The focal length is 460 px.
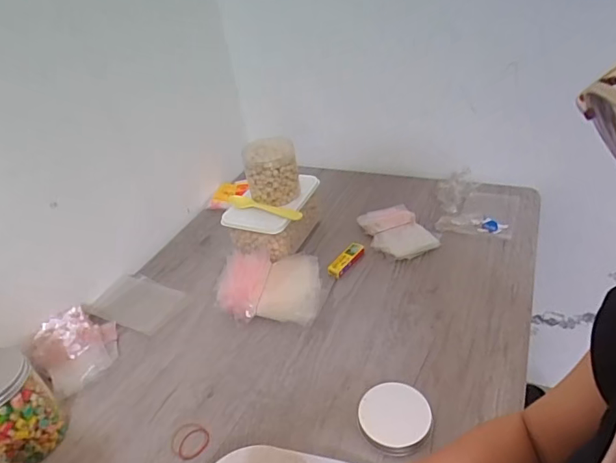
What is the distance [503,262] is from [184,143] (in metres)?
0.594

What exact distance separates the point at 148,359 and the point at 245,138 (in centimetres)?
40.2

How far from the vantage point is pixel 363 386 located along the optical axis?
2.065 ft

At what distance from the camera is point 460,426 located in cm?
55.8

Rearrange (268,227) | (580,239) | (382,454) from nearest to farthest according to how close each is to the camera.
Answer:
(382,454) → (268,227) → (580,239)

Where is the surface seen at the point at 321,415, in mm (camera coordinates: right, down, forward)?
(18, 244, 605)

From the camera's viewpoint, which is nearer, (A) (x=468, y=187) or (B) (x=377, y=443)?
(B) (x=377, y=443)

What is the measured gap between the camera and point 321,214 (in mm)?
999

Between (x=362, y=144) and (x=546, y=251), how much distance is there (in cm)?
56.8

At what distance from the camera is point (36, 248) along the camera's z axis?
30.55 inches

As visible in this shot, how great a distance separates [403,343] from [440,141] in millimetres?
543

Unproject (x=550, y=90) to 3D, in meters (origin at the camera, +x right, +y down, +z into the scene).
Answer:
(0.544, -0.316, 1.027)

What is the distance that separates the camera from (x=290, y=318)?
73.5cm

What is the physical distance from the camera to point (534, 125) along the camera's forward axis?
1.048 m

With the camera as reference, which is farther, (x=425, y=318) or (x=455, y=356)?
(x=425, y=318)

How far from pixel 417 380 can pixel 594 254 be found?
76.9 centimetres

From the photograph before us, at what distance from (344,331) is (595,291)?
793mm

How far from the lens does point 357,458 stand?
1.793 ft

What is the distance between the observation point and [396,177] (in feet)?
3.694

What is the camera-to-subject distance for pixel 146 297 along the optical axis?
2.748 ft

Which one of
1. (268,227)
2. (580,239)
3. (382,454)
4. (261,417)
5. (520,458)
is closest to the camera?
(520,458)

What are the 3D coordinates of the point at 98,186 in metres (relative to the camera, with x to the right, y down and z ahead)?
(-0.343, -0.074, 0.747)

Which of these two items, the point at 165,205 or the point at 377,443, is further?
the point at 165,205
